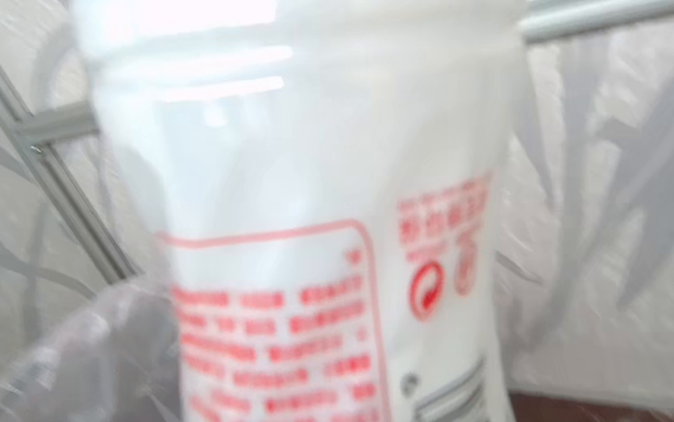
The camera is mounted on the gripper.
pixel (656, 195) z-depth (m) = 0.432
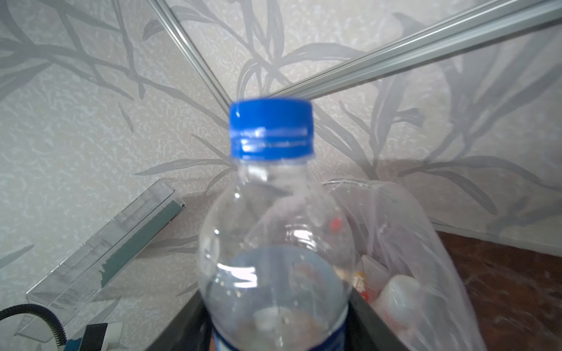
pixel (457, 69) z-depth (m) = 0.272
